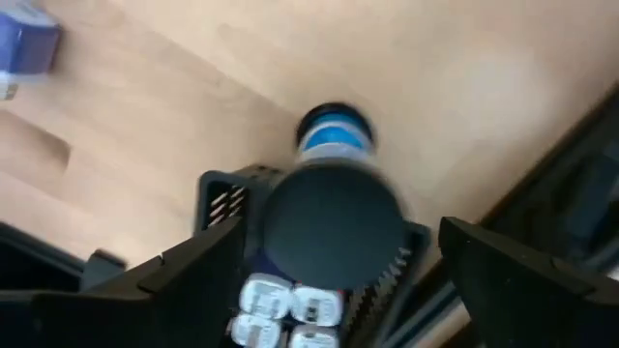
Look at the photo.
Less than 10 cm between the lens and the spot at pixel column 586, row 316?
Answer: Yes.
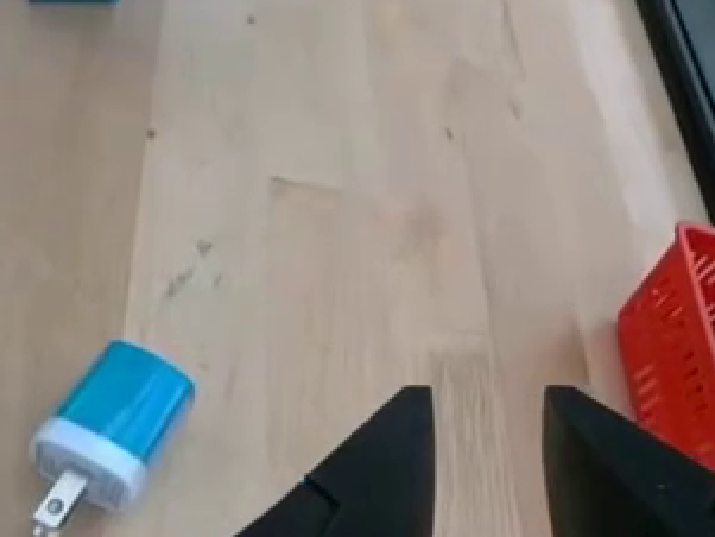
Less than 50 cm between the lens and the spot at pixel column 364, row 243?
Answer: Yes.
